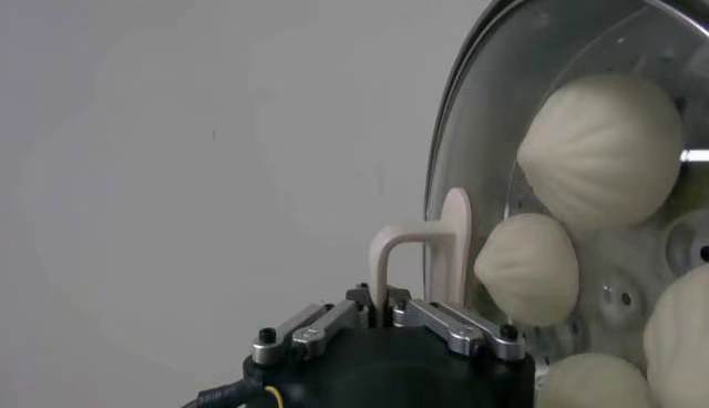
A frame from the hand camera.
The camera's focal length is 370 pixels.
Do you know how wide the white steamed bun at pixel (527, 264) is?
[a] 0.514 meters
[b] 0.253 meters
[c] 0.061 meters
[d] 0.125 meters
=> c
